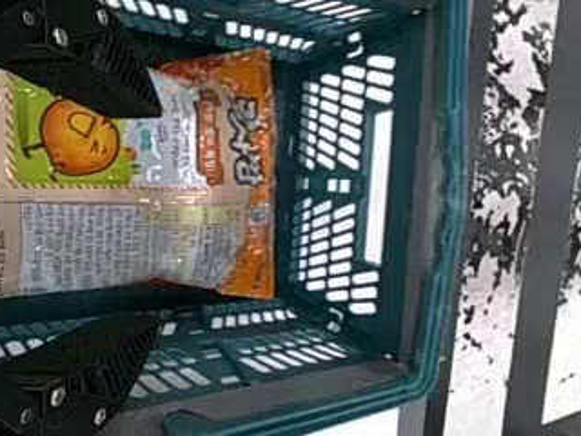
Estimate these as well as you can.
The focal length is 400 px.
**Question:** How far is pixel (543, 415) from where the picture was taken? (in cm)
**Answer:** approx. 194.8 centimeters

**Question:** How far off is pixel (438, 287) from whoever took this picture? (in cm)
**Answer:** approx. 18.5 centimeters

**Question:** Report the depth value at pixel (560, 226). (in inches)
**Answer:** approx. 72.0 inches

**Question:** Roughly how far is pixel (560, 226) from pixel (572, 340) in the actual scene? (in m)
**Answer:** approx. 0.657 meters

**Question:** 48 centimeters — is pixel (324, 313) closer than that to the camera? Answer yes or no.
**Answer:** yes

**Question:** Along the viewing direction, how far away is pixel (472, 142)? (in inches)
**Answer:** approx. 58.9 inches

